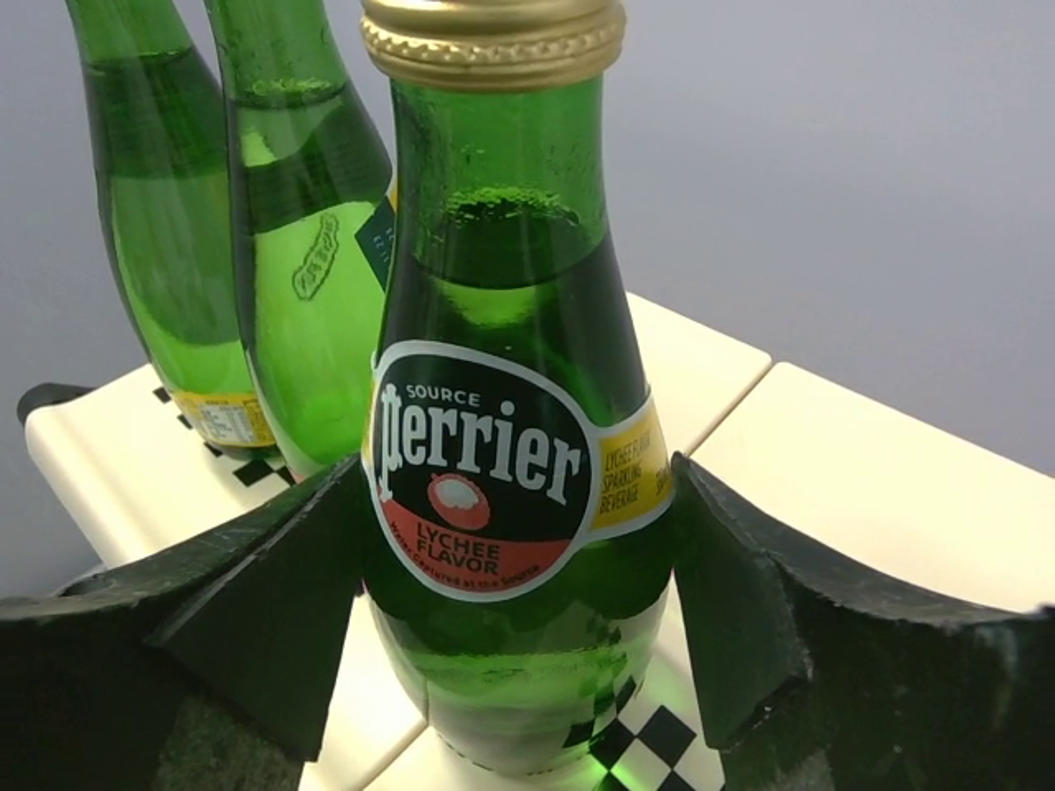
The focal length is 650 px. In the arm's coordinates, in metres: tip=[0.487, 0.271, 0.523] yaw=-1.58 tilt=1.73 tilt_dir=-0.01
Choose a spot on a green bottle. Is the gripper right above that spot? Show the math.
Green bottle: pixel (314, 215)
Spot straight below the gripper: (532, 647)
Gap right in the image: about -0.049 m
Gap up in the image: about 0.047 m
Image right, in the arm's axes = (cos(yaw), sin(yaw)) = (cos(-1.58), sin(-1.58)) = (-0.009, -1.000)
Image up, in the arm's axes = (-sin(yaw), cos(yaw)) = (1.000, -0.009)
Move = gap right * image right + gap up * image up = -0.049 * (-0.009, -1.000) + 0.047 * (1.000, -0.009) = (0.047, 0.049) m
Goal = tip + move = (0.487, 0.271) + (0.047, 0.049) = (0.534, 0.320) m
Length of the move = sqrt(0.047^2 + 0.049^2) = 0.068 m
Lined up (within 0.02 m)? 0.068 >= 0.02, so no
